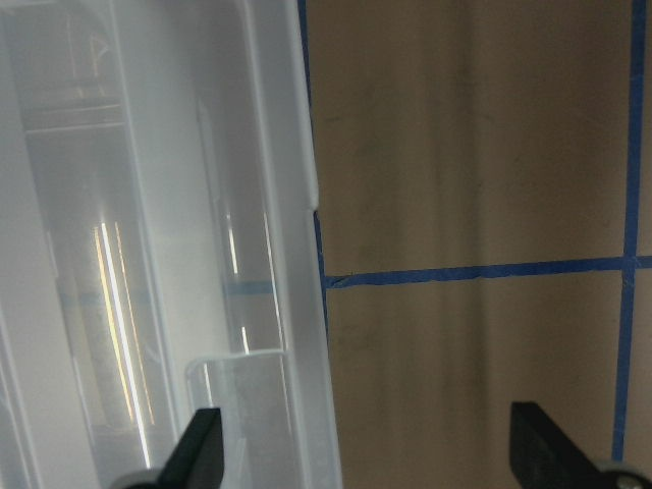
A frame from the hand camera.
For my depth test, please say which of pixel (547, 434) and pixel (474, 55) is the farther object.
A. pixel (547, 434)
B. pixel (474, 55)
B.
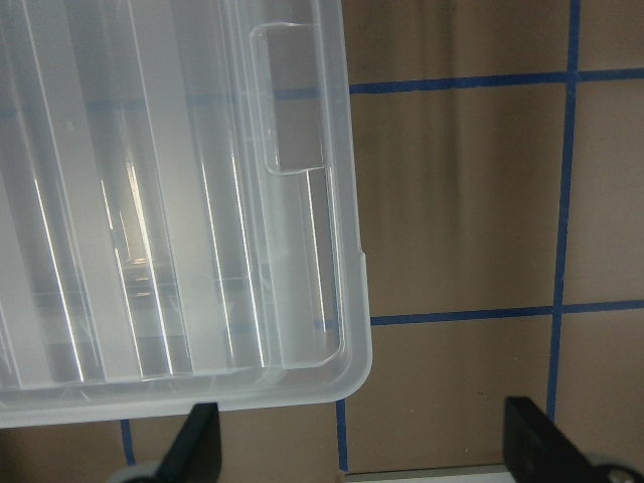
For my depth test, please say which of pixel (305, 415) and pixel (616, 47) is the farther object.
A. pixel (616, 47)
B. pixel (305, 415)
B.
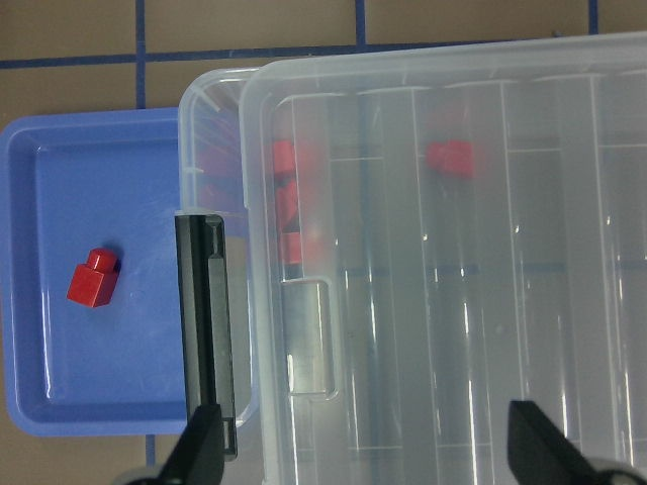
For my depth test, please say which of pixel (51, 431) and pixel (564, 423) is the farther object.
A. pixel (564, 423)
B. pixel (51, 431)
B.
